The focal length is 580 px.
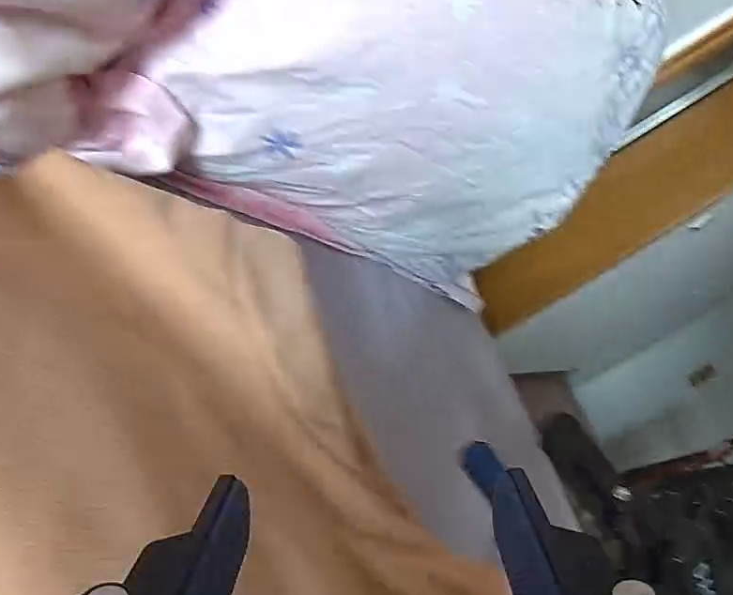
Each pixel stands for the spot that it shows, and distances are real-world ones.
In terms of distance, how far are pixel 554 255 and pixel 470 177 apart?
1.448 meters

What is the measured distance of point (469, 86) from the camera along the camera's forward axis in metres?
0.326

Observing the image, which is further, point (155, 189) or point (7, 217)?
point (155, 189)

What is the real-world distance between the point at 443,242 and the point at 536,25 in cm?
19.9

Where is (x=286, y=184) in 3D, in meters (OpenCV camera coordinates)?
(-0.047, -0.067, 0.339)

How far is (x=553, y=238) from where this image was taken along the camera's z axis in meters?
1.750

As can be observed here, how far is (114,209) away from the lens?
0.263 meters

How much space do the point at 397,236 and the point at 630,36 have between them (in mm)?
254

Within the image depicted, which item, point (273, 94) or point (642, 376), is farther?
point (642, 376)

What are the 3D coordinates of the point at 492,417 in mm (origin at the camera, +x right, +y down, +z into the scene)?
(126, 119, 565)

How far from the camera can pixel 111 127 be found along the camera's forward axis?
0.858ft

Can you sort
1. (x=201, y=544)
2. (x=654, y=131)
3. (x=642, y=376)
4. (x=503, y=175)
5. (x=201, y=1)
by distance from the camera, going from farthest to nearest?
(x=642, y=376) > (x=654, y=131) > (x=503, y=175) > (x=201, y=1) > (x=201, y=544)

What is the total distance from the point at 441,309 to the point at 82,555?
48.0 cm

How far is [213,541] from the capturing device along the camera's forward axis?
3.73 inches

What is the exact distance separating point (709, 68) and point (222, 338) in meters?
1.702

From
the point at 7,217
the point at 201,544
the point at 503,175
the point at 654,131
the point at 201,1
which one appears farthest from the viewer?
the point at 654,131

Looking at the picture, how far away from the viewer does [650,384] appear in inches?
181.14

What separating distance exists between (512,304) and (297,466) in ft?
5.259

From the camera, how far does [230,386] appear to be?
10.96 inches

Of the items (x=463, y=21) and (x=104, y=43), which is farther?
(x=463, y=21)

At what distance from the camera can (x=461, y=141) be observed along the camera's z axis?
36.0 centimetres

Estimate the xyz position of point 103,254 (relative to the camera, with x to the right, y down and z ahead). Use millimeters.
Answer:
(-122, -21, 253)

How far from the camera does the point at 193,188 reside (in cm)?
32.7
